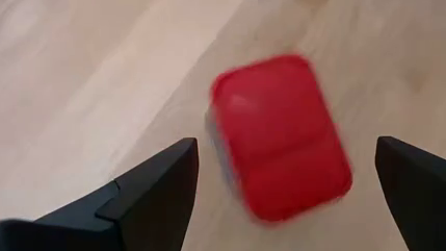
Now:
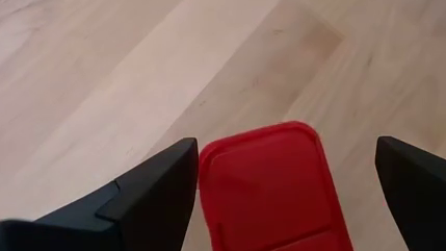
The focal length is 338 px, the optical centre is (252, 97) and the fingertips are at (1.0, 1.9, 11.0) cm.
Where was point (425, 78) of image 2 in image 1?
[407, 26]
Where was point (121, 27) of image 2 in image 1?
out of view
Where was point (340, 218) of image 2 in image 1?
[334, 131]
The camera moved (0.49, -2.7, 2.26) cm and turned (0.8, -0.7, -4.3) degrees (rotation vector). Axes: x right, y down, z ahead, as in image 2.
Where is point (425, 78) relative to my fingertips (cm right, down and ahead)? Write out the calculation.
Same point in image 1: (407, 26)
Lens distortion: small
With the camera's turn undone = (407, 26) rotated by (-0.8, 0.7, 4.3) degrees = (416, 43)
Parallax in y = 43 − 78 = -35 px
Pixels from centre = 43 − 97 = -54 px
Depth = (focal length × move down − pixels from centre × move ahead) ÷ parallax = (338 × (-2.7) − (-54) × 2.26) ÷ (-35) = (-912.6 − (-122.04)) ÷ (-35) = -790.56 ÷ (-35) = 22.6 cm
Right of the camera ≈ 11.7 cm
Down from the camera ≈ -1.2 cm
Offset = (right, down, depth) − fingertips = (11.7, -1.2, 22.6) − (1.0, 1.9, 11.0) = (10.7, -3.1, 11.6) cm
Between the fingers? no
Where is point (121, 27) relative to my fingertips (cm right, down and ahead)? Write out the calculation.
Same point in image 1: out of view, so can't triangulate
Estimated depth ≈ 19.9 cm
Right of the camera = (x − centre x) × depth ÷ focal length = (121 − 252) × 19.9 ÷ 338 = -7.7 cm
Down from the camera = (y − centre y) × depth ÷ focal length = (27 − 97) × 19.9 ÷ 338 = -4.1 cm
Offset = (right, down, depth) − fingertips = (-7.7, -4.1, 19.9) − (1.0, 1.9, 11.0) = (-8.7, -6.0, 8.9) cm
Between the fingers? no
